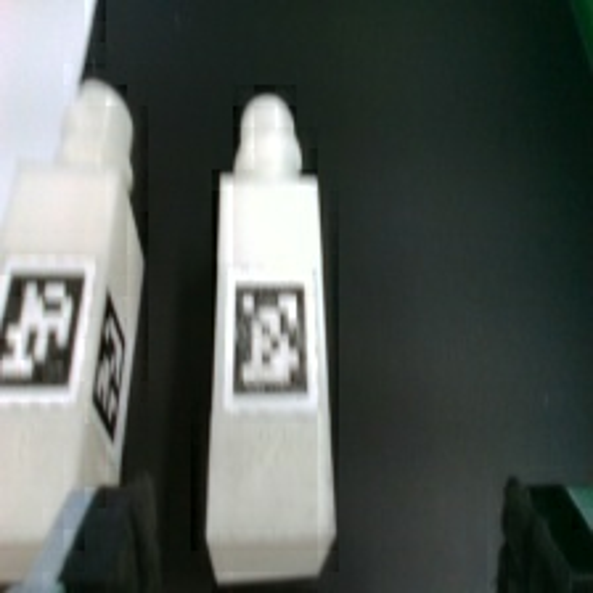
<question>How far do you reckon the twin leg at (67, 292) is from the point at (414, 279)?</question>
<answer>approximately 0.114 m</answer>
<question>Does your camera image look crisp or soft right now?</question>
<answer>Soft and somewhat blurry</answer>
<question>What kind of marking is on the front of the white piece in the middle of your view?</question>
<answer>A square black-and-white coded tag</answer>
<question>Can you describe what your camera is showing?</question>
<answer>Two white, blocky pieces with rounded, narrower ends and coded tags lie on a dark surface, with dark gripper fingers at the lower edges.</answer>
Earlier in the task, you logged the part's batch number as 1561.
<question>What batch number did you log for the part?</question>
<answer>1561</answer>
<question>How far does the camera sit from the twin leg at (67, 292)?</question>
<answer>approximately 0.111 m</answer>
